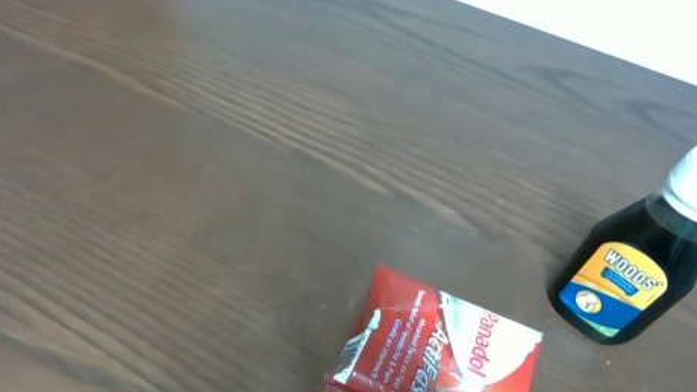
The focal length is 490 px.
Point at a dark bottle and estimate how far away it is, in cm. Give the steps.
Pixel: (629, 274)
Endpoints: (626, 209), (696, 279)
Size in pixels = sqrt((696 - 626)**2 + (279 - 209)**2) = 99 px
Physical size ~ 4.5 cm
Distance = focal length * physical size / size in pixels = 490 * 4.5 / 99 = 22.3 cm
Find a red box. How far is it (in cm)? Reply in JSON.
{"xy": [428, 380], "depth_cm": 20.4}
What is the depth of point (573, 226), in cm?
33.2
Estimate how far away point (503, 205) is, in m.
0.334
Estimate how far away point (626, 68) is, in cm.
50.1
